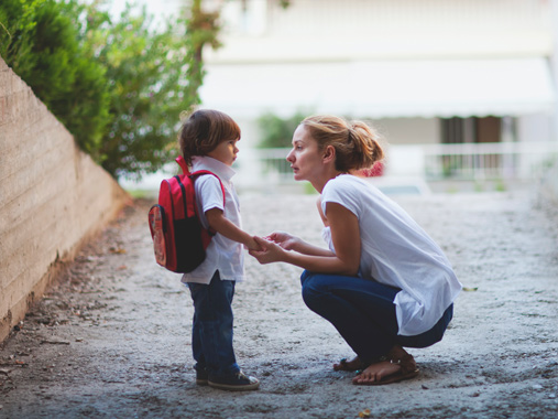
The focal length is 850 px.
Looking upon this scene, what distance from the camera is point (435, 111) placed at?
64.6 ft

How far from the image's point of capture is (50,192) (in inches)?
232

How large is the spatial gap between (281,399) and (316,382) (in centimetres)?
31

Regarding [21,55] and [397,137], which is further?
[397,137]

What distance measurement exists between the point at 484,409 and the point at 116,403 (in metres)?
1.54

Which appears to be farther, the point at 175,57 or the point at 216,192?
the point at 175,57

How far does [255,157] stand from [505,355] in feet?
50.5

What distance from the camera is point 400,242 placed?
3736 millimetres

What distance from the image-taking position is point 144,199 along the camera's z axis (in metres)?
10.4

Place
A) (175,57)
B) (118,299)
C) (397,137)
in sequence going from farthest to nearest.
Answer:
1. (397,137)
2. (175,57)
3. (118,299)

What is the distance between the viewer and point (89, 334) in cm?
488

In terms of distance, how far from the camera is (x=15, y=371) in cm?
415

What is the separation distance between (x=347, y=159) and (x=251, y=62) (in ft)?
63.7

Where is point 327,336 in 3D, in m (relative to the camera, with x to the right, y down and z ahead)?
(0.27, 0.71, 4.75)

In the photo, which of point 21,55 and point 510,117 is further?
point 510,117

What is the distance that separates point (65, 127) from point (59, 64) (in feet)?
2.43

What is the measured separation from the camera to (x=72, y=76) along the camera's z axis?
255 inches

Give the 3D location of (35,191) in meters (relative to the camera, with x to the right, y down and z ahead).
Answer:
(-1.53, -0.11, 5.45)

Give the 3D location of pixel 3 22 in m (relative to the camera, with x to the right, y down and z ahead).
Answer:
(-1.51, -1.03, 4.76)

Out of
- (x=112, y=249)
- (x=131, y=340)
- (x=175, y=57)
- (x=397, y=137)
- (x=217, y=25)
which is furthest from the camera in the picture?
(x=397, y=137)

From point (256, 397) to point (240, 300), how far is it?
6.75ft

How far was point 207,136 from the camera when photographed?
3755mm

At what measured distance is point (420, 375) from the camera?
388 cm
